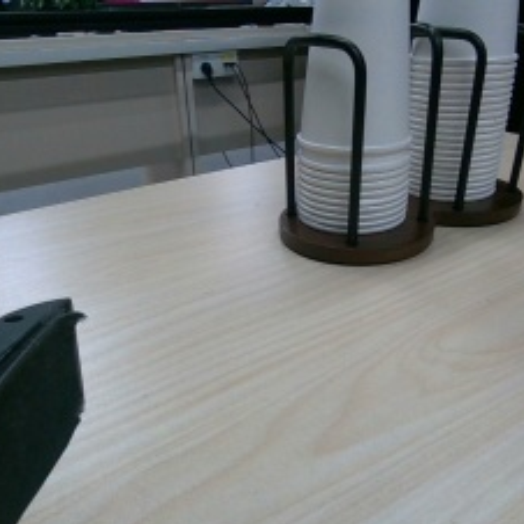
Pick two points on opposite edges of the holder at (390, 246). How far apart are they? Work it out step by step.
Real span ≈ 12.4 cm
Edges: (357, 45), (357, 265)
Span in the image = 265 − 45 = 220 px
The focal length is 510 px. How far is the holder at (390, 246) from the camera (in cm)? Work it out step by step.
Distance = focal length × real span ÷ span in the image = 510 × 12.4 ÷ 220 = 28.7 cm
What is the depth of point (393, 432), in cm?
19.3
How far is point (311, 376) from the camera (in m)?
0.223
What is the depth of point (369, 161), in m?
0.304
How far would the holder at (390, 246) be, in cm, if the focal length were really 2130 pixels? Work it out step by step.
Distance = focal length × real span ÷ span in the image = 2130 × 12.4 ÷ 220 = 120.1 cm
